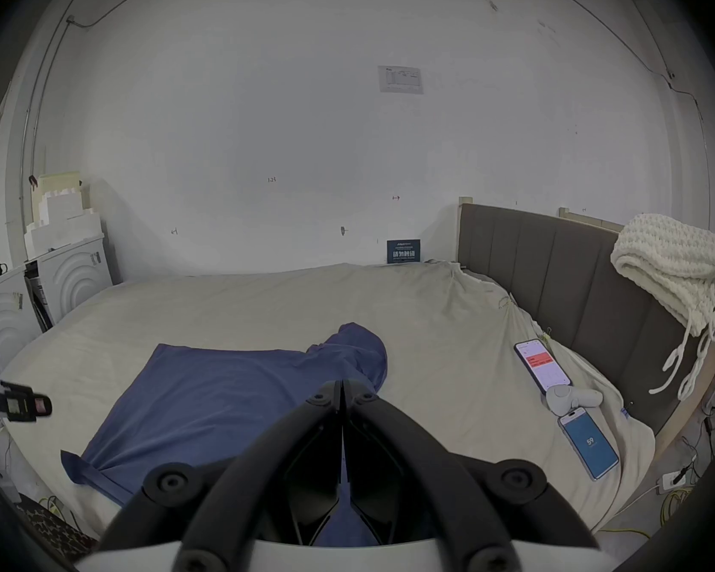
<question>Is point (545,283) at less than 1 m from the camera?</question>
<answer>Yes.</answer>
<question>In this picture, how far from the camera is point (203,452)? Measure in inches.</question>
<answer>11 in.</answer>
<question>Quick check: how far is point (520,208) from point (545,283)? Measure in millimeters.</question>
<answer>902 mm.</answer>
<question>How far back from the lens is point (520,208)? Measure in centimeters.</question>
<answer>118 cm.</answer>
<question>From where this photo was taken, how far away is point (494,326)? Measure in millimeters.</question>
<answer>586 mm.</answer>
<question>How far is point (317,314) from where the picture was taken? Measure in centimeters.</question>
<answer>72 cm.</answer>
